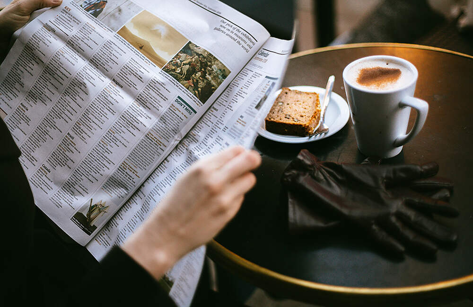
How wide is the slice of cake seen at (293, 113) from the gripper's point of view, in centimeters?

Roughly 8.1 cm.

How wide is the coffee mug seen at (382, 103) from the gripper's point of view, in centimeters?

Roughly 9.3 cm.

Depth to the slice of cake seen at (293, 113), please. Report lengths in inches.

I'd say 27.5 in.

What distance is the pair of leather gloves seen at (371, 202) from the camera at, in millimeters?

561 mm from the camera.

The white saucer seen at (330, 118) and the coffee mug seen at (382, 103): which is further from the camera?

The white saucer lies farther out.

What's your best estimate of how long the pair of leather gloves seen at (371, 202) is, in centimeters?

My estimate is 19.6 cm.

